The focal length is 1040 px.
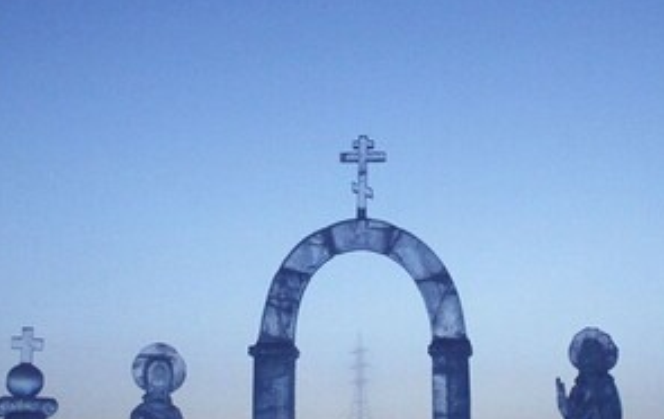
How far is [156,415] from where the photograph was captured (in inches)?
597

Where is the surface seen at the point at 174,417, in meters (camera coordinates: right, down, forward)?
(-2.31, 3.07, 15.24)

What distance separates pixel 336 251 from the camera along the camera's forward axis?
47.3ft

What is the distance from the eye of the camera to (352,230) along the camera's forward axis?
1438cm

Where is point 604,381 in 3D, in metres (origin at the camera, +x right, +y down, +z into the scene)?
(3.56, 2.26, 13.41)

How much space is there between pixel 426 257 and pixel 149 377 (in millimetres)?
4478

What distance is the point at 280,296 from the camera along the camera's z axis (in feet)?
46.6

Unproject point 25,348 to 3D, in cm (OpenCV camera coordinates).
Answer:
(-444, 203, 1518)

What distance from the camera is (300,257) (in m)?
14.4

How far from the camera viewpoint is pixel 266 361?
551 inches

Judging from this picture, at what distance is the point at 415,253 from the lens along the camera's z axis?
46.8ft

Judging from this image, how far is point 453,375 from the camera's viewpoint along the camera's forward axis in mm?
13757

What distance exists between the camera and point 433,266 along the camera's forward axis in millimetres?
14184
